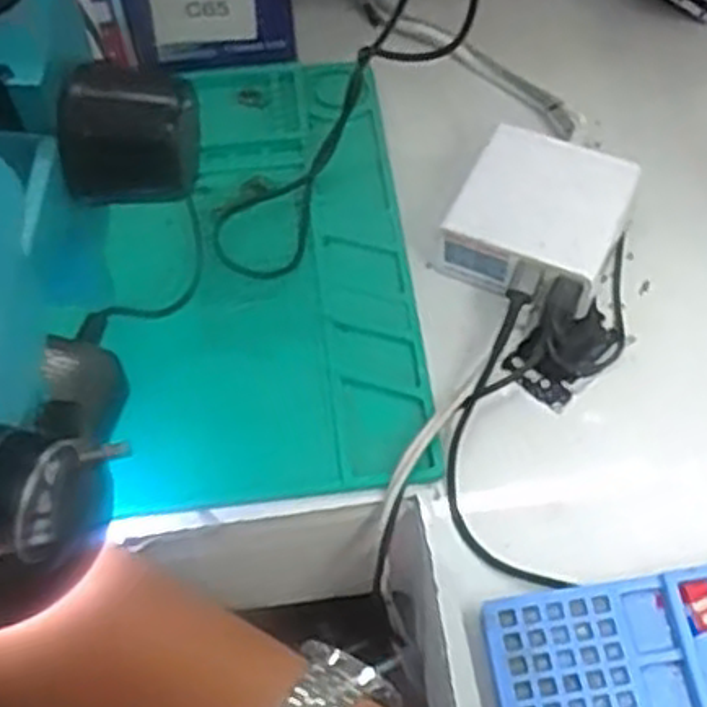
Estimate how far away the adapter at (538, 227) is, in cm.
54.2
